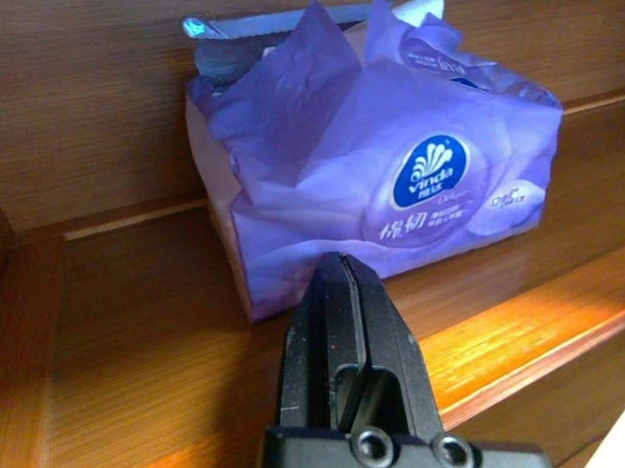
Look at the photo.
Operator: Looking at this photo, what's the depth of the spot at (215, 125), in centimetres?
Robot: 12.9 centimetres
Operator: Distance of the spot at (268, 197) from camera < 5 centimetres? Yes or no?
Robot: no
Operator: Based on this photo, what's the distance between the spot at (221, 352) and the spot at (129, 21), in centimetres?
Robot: 15.0 centimetres
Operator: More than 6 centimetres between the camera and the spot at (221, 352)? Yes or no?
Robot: yes
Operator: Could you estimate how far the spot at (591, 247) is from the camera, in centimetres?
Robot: 15.9 centimetres
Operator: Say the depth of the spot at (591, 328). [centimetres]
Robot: 12.5 centimetres
